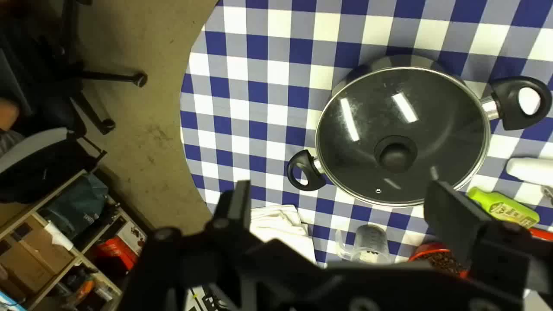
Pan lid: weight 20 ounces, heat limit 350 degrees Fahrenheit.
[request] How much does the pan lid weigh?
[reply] The pan lid weighs 20 ounces.
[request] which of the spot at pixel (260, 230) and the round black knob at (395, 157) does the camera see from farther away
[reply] The spot at pixel (260, 230) is the farther one.
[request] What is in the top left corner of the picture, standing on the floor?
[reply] A black wheeled chair base
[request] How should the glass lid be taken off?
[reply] Grip the knob in the middle and lift it straight up gently, since glass can break.
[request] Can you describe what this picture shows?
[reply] A lidded pan with two handles sits on a blue and white checkered tablecloth among a few smaller items, with dark gripper parts in front and a cluttered shelf and a wheeled chair base on the left.
